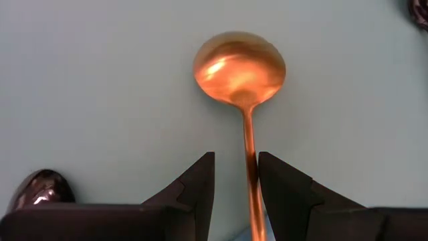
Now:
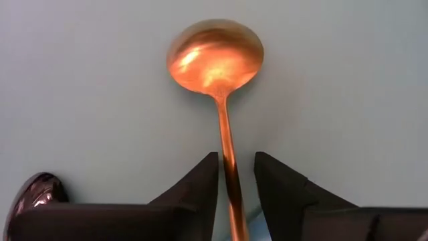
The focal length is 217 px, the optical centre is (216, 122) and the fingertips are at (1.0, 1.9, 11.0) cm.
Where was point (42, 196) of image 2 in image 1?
[43, 192]
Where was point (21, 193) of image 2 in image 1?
[22, 188]
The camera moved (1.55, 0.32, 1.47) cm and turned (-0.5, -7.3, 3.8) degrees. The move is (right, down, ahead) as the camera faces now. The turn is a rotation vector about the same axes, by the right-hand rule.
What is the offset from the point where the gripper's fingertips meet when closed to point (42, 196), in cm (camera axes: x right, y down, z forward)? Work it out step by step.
In image 1: (43, 192)
Lens distortion: small
Corrected for the turn = (43, 192) rotated by (0.5, 7.3, -3.8) degrees = (89, 194)
Shift in x = 89 - 42 = 47 px
Pixels from centre = 89 - 216 = -127 px
Depth = (focal length × move right - pixels from centre × move ahead) / shift = (217 × 1.55 - (-127) × 1.47) / 47 = (336.35 - (-186.69)) / 47 = 523.04 / 47 = 11.1 cm
Right of the camera = (x - centre x) × depth / focal length = (42 - 216) × 11.1 / 217 = -8.9 cm
Down from the camera = (y - centre y) × depth / focal length = (196 - 122) × 11.1 / 217 = 3.8 cm
From the fingertips = (right, down, depth) - fingertips = (-8.9, 3.8, 11.1) - (1.0, 1.9, 11.0) = (-9.9, 1.9, 0.1) cm
Between the fingers? no
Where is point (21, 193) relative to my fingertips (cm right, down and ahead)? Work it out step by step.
In image 1: (22, 188)
Lens distortion: small
Corrected for the turn = (22, 188) rotated by (0.5, 7.3, -3.8) degrees = (71, 190)
Shift in x = 71 - 21 = 50 px
Pixels from centre = 71 - 216 = -145 px
Depth = (focal length × move right - pixels from centre × move ahead) / shift = (217 × 1.55 - (-145) × 1.47) / 50 = (336.35 - (-213.15)) / 50 = 549.5 / 50 = 11.0 cm
Right of the camera = (x - centre x) × depth / focal length = (21 - 216) × 11.0 / 217 = -9.9 cm
Down from the camera = (y - centre y) × depth / focal length = (193 - 122) × 11.0 / 217 = 3.6 cm
From the fingertips = (right, down, depth) - fingertips = (-9.9, 3.6, 11.0) - (1.0, 1.9, 11.0) = (-10.9, 1.7, 0.0) cm
Between the fingers? no
